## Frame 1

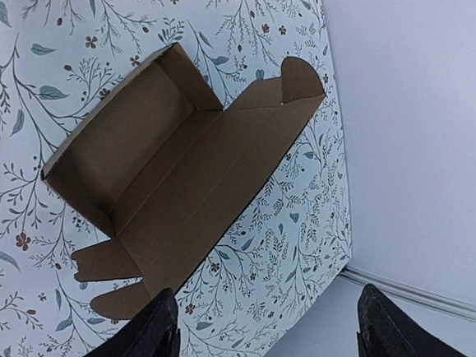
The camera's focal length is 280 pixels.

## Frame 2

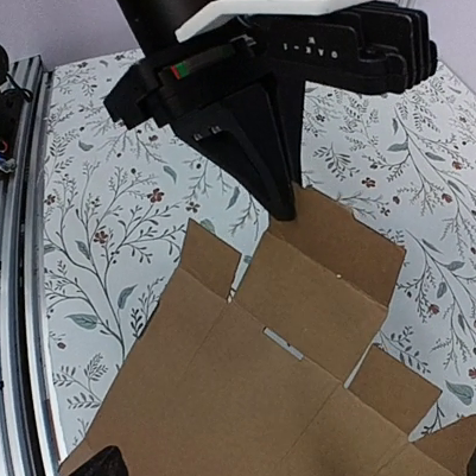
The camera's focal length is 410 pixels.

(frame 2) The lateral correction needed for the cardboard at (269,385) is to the left.
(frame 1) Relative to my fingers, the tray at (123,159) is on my left.
